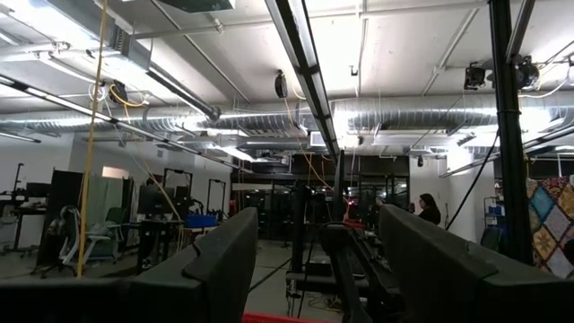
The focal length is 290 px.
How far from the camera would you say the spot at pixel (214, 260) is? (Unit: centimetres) That's 7 centimetres.
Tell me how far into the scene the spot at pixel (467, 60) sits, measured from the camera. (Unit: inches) Estimated at 132 inches.
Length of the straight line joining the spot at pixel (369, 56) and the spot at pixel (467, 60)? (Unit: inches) Roughly 45 inches in a straight line.
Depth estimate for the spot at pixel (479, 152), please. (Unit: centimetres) Estimated at 513 centimetres.
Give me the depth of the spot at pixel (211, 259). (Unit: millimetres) The spot at pixel (211, 259) sits about 66 millimetres away.
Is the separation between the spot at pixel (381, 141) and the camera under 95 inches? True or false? false
